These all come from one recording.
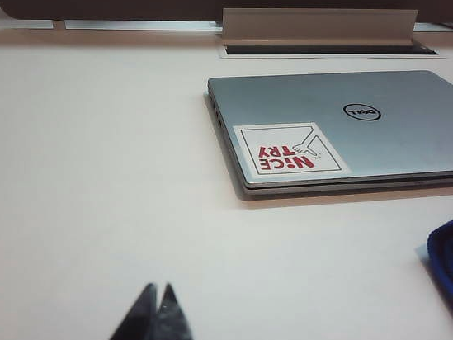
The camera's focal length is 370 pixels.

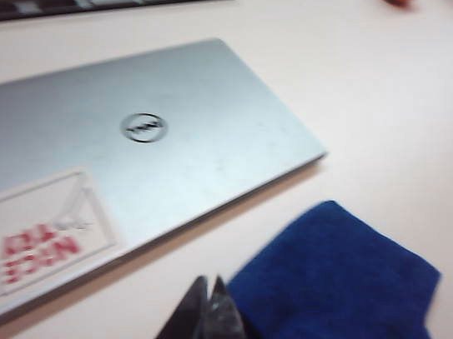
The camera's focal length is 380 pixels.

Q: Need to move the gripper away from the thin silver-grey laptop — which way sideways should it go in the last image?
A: Right
